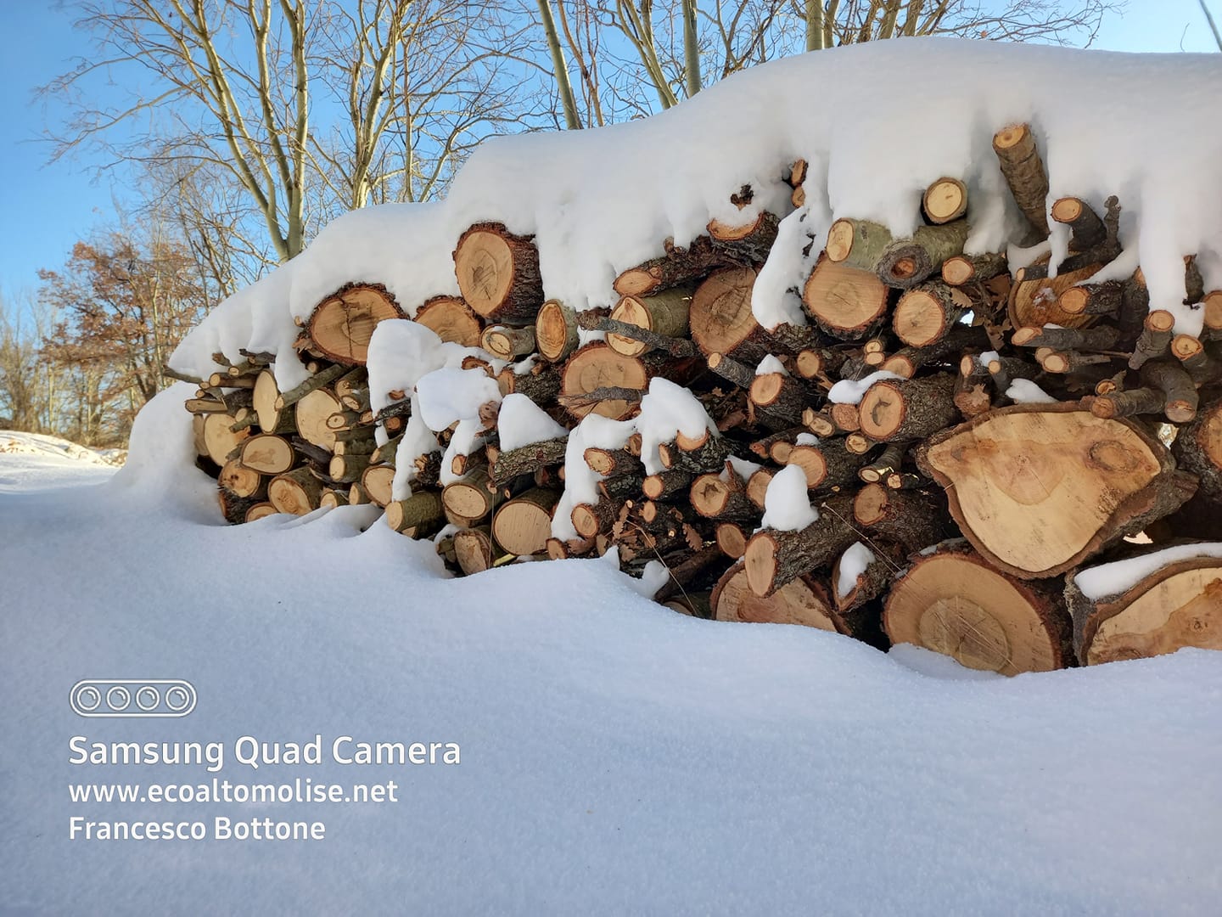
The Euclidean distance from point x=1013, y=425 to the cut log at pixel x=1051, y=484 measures 0.11 m.
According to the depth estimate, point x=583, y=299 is 1.83 m from the camera.
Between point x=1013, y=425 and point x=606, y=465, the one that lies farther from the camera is point x=606, y=465.
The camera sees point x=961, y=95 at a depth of 1.36 m.
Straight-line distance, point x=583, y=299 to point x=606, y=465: 0.41 m.
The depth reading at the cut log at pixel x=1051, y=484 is 1.28 m.
